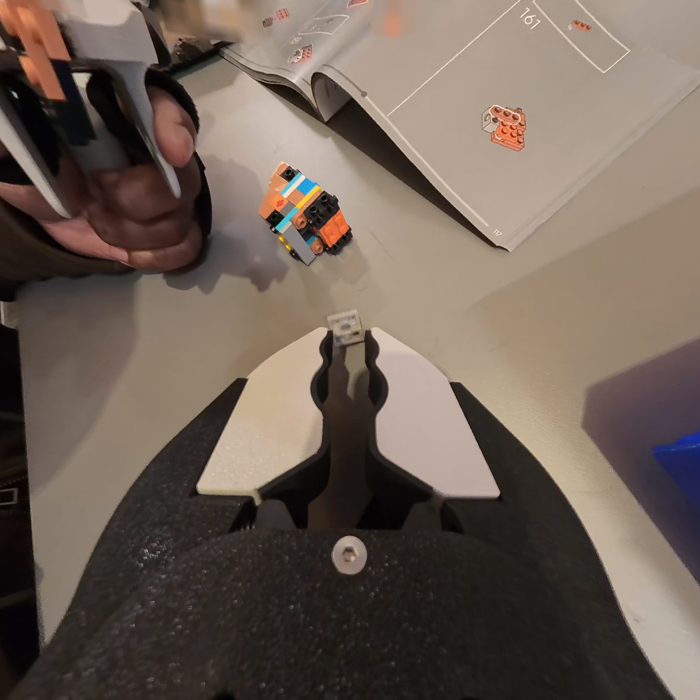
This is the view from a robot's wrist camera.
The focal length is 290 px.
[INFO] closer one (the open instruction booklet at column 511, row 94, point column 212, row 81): The open instruction booklet at column 511, row 94
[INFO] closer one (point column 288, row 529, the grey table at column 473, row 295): Point column 288, row 529
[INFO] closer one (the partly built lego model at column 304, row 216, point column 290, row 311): The partly built lego model at column 304, row 216
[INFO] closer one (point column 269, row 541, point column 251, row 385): Point column 269, row 541
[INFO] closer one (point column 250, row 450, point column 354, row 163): Point column 250, row 450
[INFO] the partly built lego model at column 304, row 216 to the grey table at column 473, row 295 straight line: 9.8 centimetres
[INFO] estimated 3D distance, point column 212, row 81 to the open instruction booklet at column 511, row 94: 27.2 centimetres
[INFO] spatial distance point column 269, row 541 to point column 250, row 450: 2.5 centimetres
